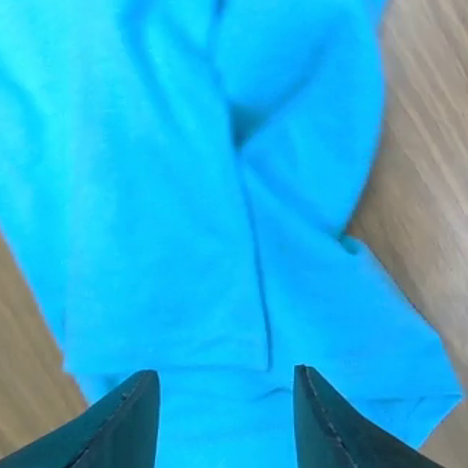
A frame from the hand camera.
What's the sideways correction so the jaws line up with the twisted ridge seen at column 245, row 129? Answer: right 0.6 cm
Quick one: depth of the twisted ridge seen at column 245, row 129? Answer: 22.9 cm
